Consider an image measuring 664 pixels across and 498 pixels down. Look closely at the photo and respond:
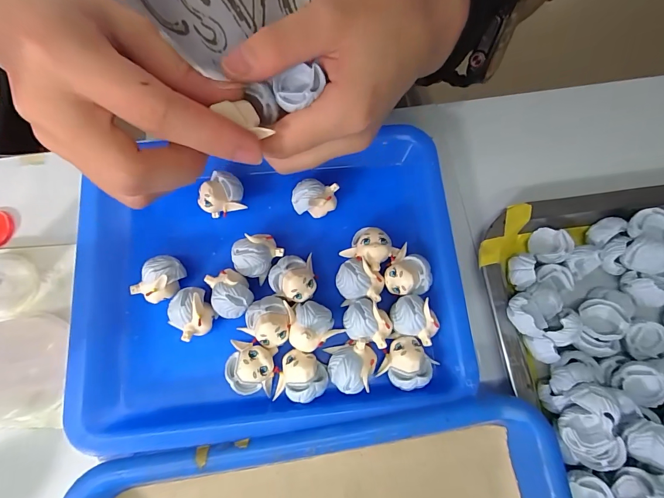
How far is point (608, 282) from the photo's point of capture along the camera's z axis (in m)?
0.227

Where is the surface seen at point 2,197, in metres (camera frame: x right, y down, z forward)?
(-0.220, -0.034, 0.233)

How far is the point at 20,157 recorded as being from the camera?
0.239 m

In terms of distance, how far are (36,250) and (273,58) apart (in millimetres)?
191

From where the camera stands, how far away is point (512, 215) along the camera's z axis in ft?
0.731

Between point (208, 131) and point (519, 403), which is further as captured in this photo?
point (519, 403)

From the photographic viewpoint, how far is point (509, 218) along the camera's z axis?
22.3 centimetres

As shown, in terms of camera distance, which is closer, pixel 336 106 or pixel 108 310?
pixel 336 106

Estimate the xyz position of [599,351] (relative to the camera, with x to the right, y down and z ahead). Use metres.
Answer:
(0.153, 0.059, 0.200)

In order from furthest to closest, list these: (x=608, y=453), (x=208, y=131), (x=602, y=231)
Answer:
(x=602, y=231)
(x=608, y=453)
(x=208, y=131)

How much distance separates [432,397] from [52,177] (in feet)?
0.921

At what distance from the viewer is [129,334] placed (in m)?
0.212

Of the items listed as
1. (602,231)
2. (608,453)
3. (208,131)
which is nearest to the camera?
(208,131)

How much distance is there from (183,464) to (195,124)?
0.162 meters

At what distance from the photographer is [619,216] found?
0.223m

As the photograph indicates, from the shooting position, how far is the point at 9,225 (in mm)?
226

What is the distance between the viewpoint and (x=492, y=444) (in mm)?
199

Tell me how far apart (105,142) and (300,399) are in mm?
149

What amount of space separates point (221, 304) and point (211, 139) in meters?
0.097

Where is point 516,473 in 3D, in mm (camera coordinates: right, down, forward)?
(102, 125, 194)

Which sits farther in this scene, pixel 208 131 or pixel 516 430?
pixel 516 430

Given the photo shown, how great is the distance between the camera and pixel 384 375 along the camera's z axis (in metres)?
0.204

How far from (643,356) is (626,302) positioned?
0.032 m
